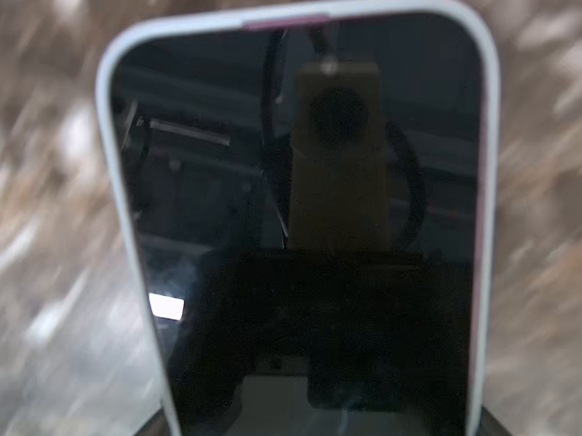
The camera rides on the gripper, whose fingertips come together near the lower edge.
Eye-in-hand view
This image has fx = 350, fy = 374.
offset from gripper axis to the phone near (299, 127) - left by 0.004 m; up by 0.071 m
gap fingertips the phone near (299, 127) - 0.072 m
